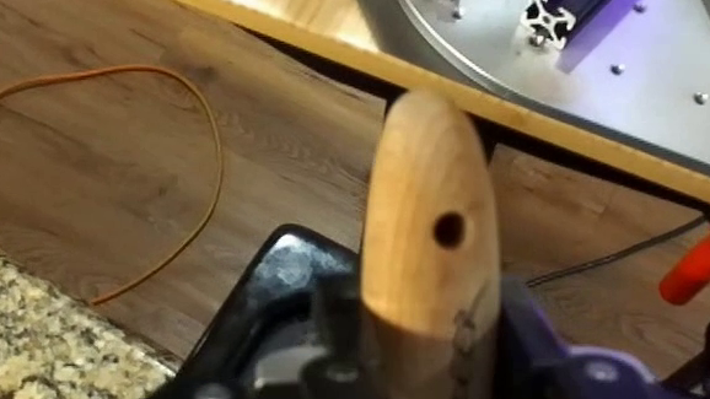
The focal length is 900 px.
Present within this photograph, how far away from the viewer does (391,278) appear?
6.12 inches

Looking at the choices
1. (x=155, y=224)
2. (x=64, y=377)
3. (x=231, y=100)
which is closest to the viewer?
(x=64, y=377)

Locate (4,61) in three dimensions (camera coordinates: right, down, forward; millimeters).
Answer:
(-585, -230, 1466)

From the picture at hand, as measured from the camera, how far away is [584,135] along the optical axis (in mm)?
438

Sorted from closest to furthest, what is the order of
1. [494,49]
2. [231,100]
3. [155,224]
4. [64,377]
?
1. [64,377]
2. [494,49]
3. [155,224]
4. [231,100]

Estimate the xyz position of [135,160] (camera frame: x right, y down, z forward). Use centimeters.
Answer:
(-34.6, -6.2, 139.8)

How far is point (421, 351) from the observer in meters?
0.156

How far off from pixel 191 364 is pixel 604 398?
0.801 feet

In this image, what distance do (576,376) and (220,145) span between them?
1.316 m

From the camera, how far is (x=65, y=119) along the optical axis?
1424 mm

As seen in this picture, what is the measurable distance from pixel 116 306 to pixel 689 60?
1008mm

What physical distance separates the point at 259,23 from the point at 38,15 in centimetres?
117.6

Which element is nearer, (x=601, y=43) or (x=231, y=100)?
(x=601, y=43)

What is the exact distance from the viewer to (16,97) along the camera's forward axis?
4.709 feet

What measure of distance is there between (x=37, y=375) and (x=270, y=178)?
1.008m

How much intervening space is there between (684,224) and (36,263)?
97.9cm

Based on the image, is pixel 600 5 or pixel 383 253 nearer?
pixel 383 253

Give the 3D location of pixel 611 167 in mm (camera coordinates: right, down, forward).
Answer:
(122, -15, 450)

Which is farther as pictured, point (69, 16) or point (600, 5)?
point (69, 16)

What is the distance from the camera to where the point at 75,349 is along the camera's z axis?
15.94 inches

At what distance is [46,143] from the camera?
1401mm

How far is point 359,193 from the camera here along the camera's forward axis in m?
1.396

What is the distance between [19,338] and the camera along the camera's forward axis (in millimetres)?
405
